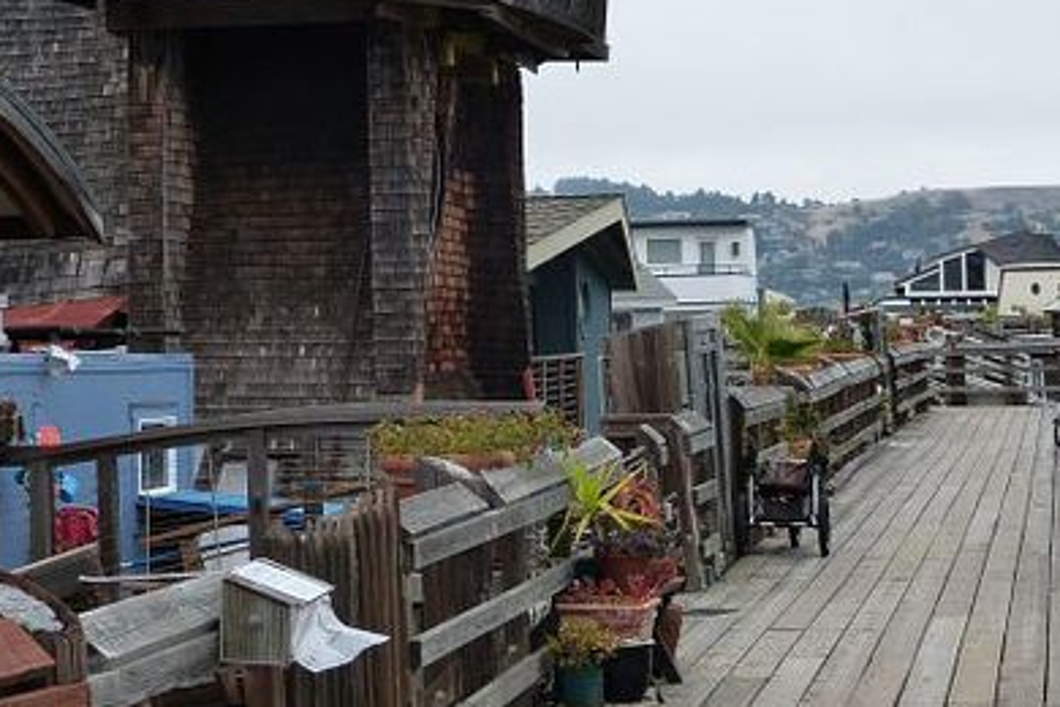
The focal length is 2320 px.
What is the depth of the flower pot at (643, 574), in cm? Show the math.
Opposite edges: (599, 575), (677, 577)
True size ≈ 30.8 cm
Size in pixels = √((677 − 599)² + (577 − 575)²) = 78 px
Depth = focal length × true size ÷ size in pixels = 2320 × 30.8 ÷ 78 = 916.1 cm
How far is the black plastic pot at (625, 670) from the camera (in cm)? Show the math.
Opposite edges: (628, 644), (628, 703)
True size ≈ 22.7 cm
Size in pixels = 703 − 644 = 59 px
Depth = focal length × true size ÷ size in pixels = 2320 × 22.7 ÷ 59 = 892.6 cm
